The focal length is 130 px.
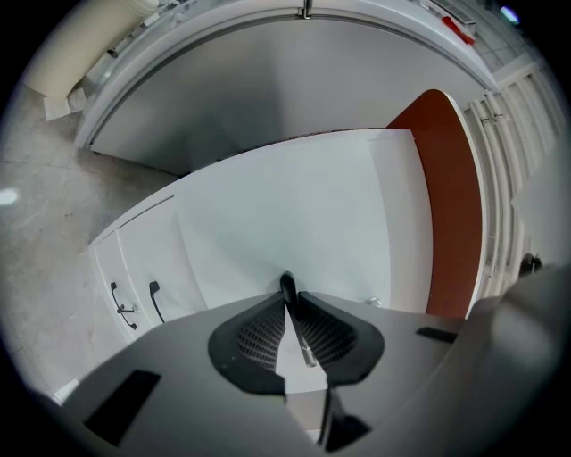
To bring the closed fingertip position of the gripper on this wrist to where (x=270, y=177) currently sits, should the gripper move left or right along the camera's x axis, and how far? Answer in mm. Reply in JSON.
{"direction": "left", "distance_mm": 21}

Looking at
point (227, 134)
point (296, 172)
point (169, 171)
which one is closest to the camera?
point (296, 172)

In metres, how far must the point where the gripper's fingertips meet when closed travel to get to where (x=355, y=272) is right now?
0.06

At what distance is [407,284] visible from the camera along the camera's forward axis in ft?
0.38

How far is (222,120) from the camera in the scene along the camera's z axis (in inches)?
13.64

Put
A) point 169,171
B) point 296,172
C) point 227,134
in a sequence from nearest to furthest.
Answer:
point 296,172 → point 227,134 → point 169,171

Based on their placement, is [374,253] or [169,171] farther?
[169,171]

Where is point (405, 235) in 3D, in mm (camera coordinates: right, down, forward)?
(123, 8, 112)

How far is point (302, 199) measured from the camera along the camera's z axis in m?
0.11

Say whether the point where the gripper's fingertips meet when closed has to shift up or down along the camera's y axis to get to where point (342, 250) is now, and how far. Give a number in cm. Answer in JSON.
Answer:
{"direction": "up", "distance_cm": 3.2}

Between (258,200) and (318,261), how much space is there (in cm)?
7.8

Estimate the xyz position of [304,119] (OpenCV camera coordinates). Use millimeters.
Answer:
(70, -428, 441)

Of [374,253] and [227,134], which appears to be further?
[227,134]

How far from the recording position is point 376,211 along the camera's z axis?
10.8 cm

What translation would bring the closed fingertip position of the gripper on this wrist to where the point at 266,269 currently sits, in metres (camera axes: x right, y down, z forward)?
(-0.027, -0.015, 0.009)

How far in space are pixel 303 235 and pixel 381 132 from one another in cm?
13.4

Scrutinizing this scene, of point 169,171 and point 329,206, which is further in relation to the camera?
point 169,171

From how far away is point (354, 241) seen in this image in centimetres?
11.0

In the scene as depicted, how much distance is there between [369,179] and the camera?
10.5cm

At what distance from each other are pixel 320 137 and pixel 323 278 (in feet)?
0.42

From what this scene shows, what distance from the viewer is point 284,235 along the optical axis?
0.11 m

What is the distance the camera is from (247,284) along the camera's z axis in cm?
12.5

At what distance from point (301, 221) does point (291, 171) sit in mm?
42

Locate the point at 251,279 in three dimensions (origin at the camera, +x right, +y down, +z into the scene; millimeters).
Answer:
(-35, 52, 125)

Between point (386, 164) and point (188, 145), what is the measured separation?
0.62 meters

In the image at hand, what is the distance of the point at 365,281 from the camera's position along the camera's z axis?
0.403ft

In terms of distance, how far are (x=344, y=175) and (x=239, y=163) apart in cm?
9.0
